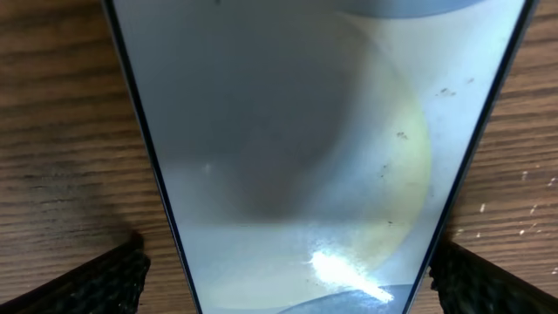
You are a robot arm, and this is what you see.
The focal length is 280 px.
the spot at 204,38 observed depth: 0.059 m.
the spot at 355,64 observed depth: 0.062 m.
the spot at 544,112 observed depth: 0.069 m.
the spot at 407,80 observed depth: 0.063 m.
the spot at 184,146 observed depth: 0.072 m.
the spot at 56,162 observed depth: 0.078 m.
